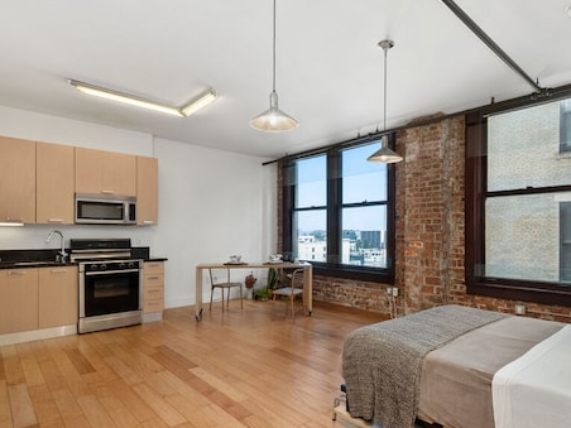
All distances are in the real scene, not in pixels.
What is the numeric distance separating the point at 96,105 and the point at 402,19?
3944mm

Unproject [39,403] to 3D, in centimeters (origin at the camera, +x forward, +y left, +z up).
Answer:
(285, 194, -152)

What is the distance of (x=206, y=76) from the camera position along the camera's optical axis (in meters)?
3.71

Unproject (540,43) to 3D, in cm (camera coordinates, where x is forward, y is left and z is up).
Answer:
(274, -220, 147)

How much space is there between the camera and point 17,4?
271 centimetres

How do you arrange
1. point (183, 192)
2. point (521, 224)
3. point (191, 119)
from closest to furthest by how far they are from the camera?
point (521, 224) < point (191, 119) < point (183, 192)

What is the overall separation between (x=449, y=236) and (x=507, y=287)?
3.06 ft

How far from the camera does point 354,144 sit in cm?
573

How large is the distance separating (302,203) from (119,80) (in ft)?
13.2

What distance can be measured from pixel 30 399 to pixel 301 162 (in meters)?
5.37

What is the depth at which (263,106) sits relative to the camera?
4.53 metres

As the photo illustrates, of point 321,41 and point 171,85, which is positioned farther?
point 171,85

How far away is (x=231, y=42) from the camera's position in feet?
9.93

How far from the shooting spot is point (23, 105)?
483 centimetres

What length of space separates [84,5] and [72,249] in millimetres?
3630

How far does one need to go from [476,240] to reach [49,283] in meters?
5.51

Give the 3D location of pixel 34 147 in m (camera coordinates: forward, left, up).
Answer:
(4.78, 3.21, 0.85)

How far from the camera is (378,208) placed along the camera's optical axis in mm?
5474

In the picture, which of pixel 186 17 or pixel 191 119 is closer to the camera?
pixel 186 17

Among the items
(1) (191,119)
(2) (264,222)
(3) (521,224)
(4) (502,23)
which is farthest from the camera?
(2) (264,222)

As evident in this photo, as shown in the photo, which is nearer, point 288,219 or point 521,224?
point 521,224

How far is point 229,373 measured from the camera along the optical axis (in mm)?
3284

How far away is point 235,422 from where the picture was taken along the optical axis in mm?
2414
